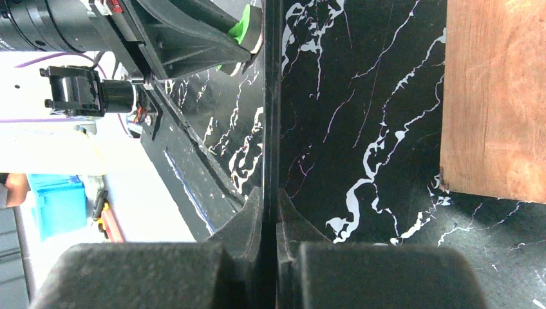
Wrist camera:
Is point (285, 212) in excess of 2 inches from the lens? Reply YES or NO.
YES
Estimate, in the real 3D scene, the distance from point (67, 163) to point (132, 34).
roughly 27.8 inches
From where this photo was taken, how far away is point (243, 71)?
roughly 12.5 inches
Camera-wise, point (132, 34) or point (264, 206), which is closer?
point (264, 206)
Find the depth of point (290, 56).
roughly 10.5 inches
